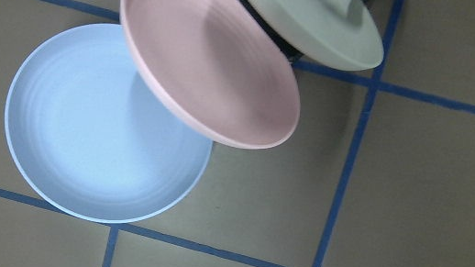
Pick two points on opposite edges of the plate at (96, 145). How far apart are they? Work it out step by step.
True size ≈ 19.6 cm
Opposite edges: (33, 52), (159, 212)
Size in pixels = sqrt((159 - 33)^2 + (212 - 52)^2) = 204 px
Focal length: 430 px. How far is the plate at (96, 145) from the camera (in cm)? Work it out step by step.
Distance = focal length * true size / size in pixels = 430 * 19.6 / 204 = 41.3 cm
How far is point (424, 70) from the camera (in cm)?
46.6
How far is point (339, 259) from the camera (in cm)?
50.5
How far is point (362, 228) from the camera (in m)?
0.497
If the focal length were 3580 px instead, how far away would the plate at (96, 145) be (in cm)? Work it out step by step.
Distance = focal length * true size / size in pixels = 3580 * 19.6 / 204 = 344.0 cm
